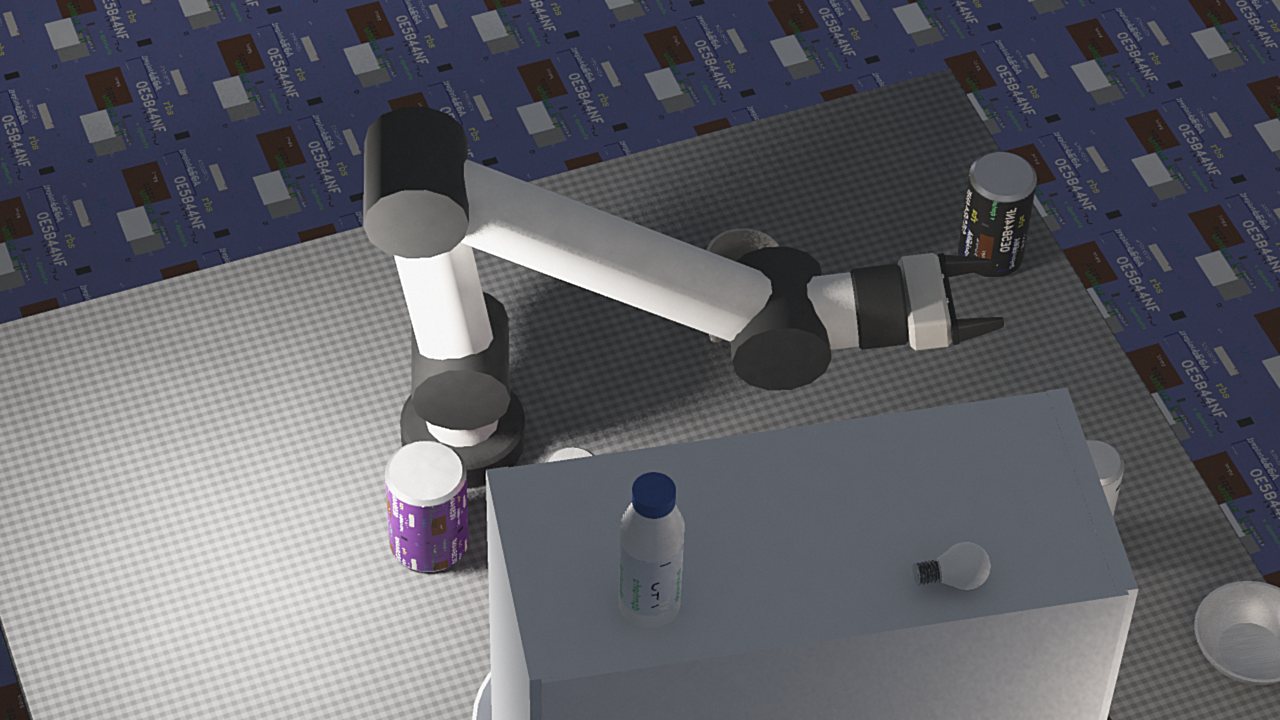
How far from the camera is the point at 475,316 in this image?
2939mm

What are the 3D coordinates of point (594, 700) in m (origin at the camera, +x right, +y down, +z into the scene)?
(-0.032, 0.240, 2.297)

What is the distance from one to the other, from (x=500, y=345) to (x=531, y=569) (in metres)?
0.692

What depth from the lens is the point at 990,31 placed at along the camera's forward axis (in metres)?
4.535

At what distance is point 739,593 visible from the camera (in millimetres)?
2319

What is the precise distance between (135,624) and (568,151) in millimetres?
1540

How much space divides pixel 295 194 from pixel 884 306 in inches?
60.56

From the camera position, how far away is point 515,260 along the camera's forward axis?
286.8 cm

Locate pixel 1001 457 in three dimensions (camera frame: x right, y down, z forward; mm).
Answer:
(266, 72, 2401)

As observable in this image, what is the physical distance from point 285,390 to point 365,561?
0.220 m

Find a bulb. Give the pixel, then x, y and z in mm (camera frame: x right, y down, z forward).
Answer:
(955, 567), at (223, 147, 2303)

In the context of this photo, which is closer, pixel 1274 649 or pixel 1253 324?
pixel 1274 649

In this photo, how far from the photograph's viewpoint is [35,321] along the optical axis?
3.195 meters

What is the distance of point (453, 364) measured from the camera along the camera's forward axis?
2.958 meters

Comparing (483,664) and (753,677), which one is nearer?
(753,677)

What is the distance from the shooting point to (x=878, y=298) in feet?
9.662

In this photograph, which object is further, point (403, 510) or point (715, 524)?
point (403, 510)

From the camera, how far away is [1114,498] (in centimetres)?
296.2
